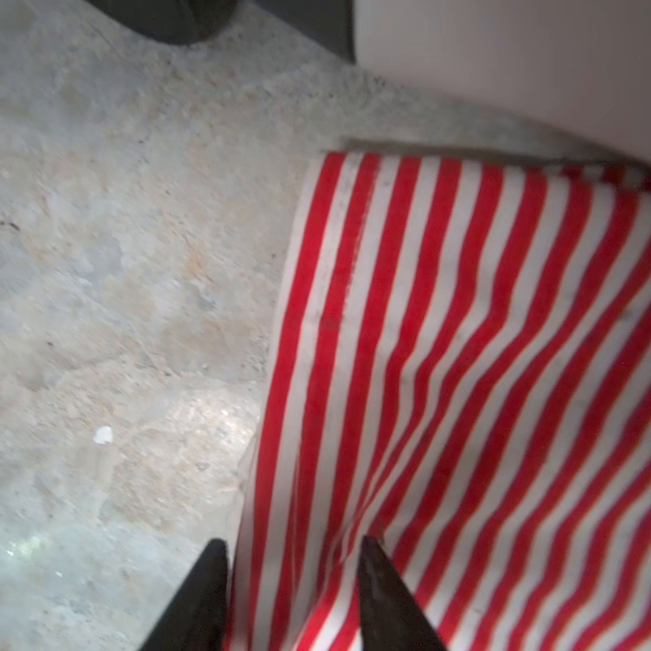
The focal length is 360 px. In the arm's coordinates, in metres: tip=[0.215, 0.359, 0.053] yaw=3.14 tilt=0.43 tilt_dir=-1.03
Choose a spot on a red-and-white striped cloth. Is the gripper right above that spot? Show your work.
Red-and-white striped cloth: at (543, 365)
Going straight down, the gripper lands at: (291, 526)
Offset right in the picture ≈ 0.070 m
Offset up in the picture ≈ 0.046 m
Picture right, in the arm's axes = (cos(yaw), sin(yaw)) = (cos(3.14), sin(3.14)) = (-1.000, 0.002)
Picture up, in the arm's axes = (-sin(yaw), cos(yaw)) = (-0.002, -1.000)
Move = offset right × picture right + offset up × picture up = 0.070 × (-1.000, 0.002) + 0.046 × (-0.002, -1.000) = (-0.070, -0.046) m
Target = tip + move = (0.215, 0.359) + (-0.070, -0.046) = (0.145, 0.313) m
Distance to move = √((-0.070)² + (-0.046)²) = 0.084 m
Lined up (within 0.02 m)? 0.084 ≥ 0.02, so no
